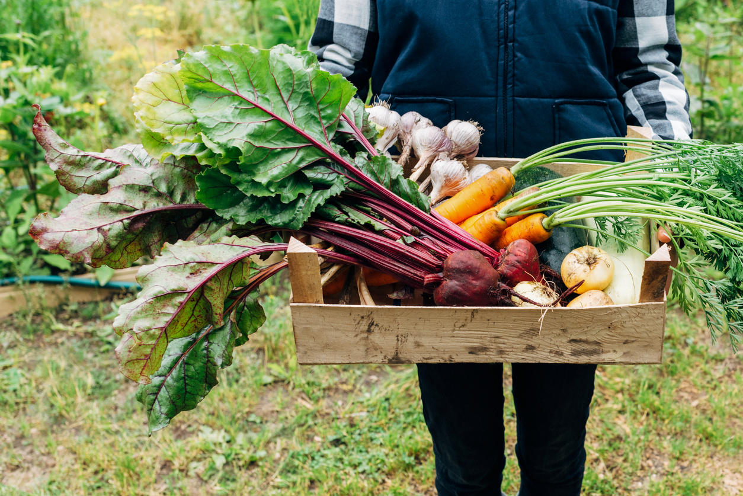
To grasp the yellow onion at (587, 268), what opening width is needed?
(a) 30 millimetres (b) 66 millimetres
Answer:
b
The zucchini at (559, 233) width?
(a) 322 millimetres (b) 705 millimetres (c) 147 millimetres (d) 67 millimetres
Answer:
d
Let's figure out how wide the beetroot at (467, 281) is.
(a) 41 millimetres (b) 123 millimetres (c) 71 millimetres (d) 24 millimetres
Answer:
c
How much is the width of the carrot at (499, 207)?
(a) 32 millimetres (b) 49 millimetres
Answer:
a
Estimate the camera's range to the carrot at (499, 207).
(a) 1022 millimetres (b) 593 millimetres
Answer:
a
